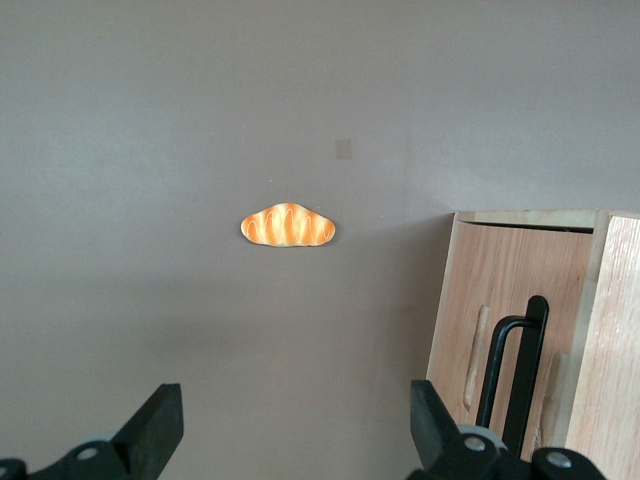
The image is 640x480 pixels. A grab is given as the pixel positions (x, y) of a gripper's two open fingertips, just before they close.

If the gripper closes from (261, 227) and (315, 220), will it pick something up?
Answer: No

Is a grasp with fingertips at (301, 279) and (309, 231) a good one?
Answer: No

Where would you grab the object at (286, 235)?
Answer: [[288, 196], [288, 251]]

